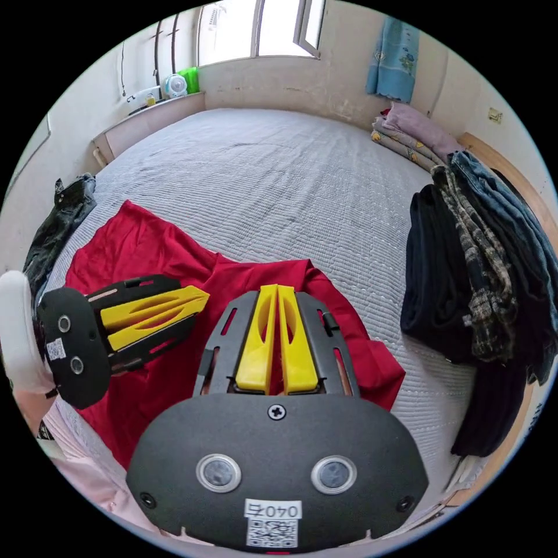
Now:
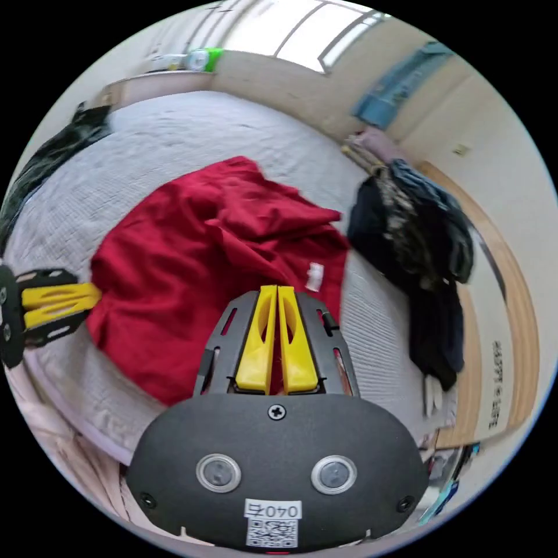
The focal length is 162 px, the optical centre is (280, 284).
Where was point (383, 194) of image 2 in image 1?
[460, 229]
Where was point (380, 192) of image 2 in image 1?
[455, 224]
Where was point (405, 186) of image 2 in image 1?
[495, 219]
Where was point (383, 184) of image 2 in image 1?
[453, 201]
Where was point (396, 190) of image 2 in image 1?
[482, 225]
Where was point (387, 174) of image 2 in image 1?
[454, 181]
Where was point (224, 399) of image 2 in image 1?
on the gripper
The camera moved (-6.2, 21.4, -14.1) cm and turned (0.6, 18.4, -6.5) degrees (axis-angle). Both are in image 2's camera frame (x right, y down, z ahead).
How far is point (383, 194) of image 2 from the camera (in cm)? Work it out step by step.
In image 1: (460, 229)
Lens distortion: too large to triangulate
Estimated depth ≈ 39.3 cm
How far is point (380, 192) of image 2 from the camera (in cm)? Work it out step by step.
In image 1: (455, 224)
Lens distortion: too large to triangulate
Estimated depth ≈ 40.6 cm
